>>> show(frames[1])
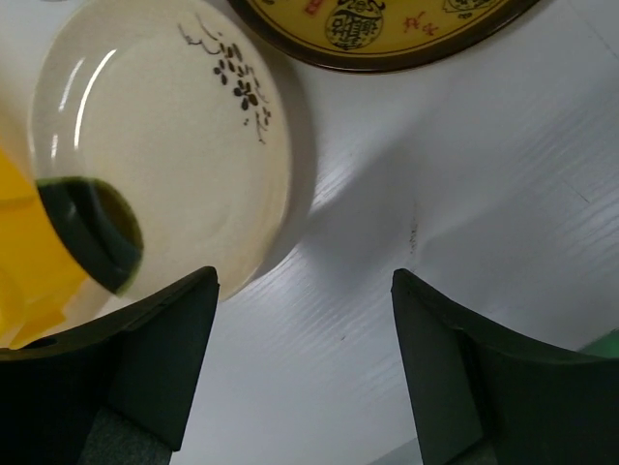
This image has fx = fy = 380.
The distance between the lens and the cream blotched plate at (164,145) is 19 cm.
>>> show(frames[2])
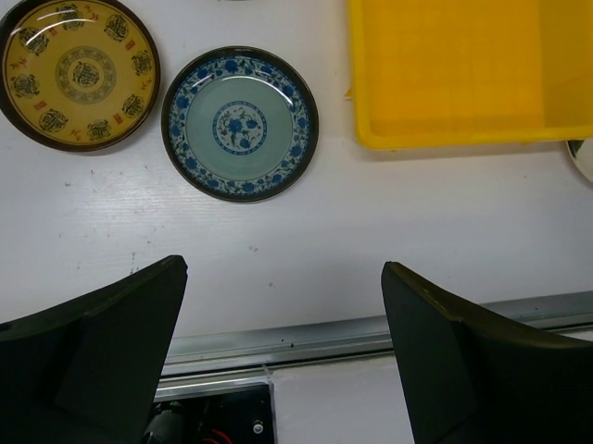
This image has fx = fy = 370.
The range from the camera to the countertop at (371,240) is 39 cm.
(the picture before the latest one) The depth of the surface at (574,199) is 14 cm.
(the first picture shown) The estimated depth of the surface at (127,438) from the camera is 8 cm.
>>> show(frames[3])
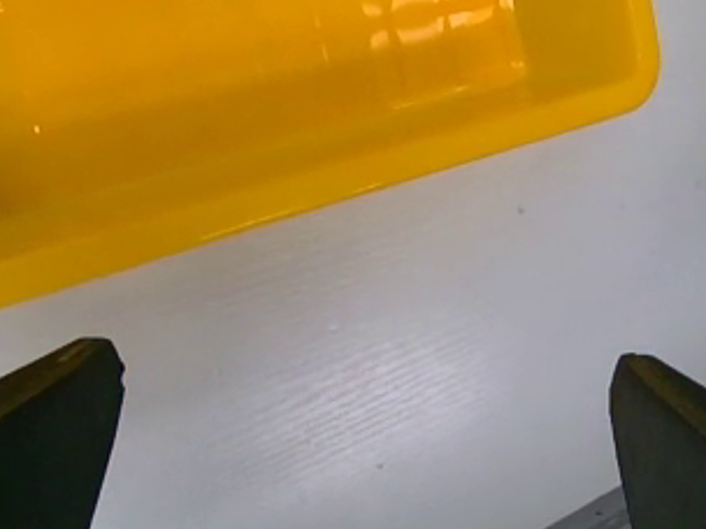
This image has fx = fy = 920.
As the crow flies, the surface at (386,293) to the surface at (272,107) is 8 cm.
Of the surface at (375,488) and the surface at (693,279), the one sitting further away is the surface at (693,279).
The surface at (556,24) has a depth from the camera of 34 cm.
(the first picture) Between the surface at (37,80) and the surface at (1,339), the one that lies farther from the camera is the surface at (37,80).
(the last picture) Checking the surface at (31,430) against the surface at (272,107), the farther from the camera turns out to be the surface at (272,107).
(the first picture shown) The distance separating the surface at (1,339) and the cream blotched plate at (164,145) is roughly 12 cm.
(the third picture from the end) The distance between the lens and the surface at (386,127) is 16 cm.
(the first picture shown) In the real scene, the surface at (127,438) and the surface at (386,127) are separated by 13 cm, point to point.
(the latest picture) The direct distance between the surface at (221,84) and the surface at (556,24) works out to 13 cm.
